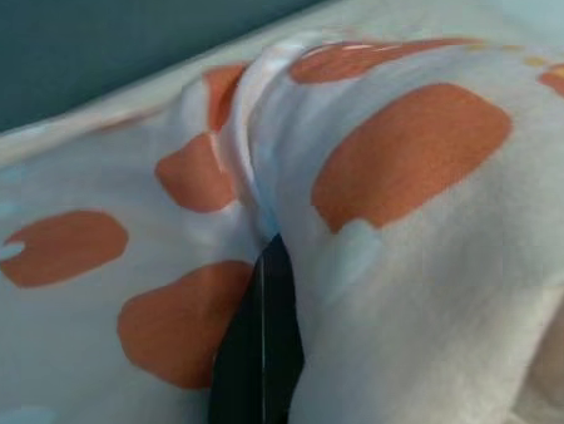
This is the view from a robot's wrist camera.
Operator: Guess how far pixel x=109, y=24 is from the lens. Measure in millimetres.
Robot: 369 mm
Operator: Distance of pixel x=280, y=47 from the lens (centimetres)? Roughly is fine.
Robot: 13 cm
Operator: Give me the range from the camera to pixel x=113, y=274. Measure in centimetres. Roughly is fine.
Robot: 10 cm
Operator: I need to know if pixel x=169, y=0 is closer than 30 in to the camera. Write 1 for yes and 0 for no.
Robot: 1
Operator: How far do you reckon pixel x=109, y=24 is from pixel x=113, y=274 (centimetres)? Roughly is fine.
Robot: 33 cm
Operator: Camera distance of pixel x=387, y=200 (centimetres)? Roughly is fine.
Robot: 6 cm
